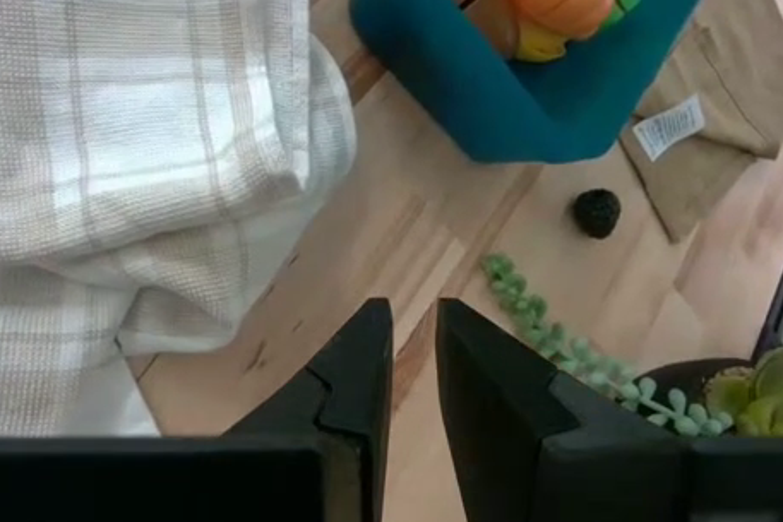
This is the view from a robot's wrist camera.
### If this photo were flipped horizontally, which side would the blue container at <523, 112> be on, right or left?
left

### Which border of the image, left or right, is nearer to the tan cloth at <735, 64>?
right

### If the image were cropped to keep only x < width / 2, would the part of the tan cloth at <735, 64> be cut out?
yes

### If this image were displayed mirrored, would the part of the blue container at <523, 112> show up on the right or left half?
left

